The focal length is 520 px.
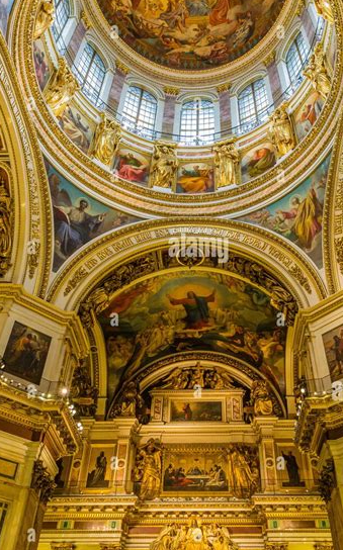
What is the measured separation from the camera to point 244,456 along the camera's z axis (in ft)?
61.9

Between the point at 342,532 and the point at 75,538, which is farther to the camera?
the point at 75,538

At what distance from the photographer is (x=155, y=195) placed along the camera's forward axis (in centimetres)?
1856

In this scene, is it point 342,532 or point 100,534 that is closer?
point 342,532

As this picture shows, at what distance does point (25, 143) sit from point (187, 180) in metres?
6.42

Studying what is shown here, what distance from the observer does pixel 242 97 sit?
22.6 m

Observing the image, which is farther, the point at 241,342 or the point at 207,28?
the point at 207,28

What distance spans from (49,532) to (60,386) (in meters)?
6.01

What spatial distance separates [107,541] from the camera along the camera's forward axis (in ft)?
54.4

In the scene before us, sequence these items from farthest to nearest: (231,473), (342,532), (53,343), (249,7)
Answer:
1. (249,7)
2. (231,473)
3. (53,343)
4. (342,532)

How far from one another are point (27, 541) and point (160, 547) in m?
6.86

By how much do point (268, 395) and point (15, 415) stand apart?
10.9 metres

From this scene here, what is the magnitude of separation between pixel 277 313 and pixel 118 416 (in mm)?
7108

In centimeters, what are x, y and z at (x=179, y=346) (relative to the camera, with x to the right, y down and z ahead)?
(34, 291, 2133)

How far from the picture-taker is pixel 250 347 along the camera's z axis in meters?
20.3

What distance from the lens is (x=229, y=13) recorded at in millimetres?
23871

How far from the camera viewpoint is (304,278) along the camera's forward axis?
15649mm

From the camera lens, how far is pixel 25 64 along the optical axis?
1522 centimetres

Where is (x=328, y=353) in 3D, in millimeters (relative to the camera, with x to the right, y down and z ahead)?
(4102, 2050, 13482)

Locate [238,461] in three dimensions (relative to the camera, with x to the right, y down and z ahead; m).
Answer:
(2.41, 6.72, 18.73)

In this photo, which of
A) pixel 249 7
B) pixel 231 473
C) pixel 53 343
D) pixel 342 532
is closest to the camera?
pixel 342 532

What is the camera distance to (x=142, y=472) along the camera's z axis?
742 inches

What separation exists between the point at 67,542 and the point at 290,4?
69.1 ft
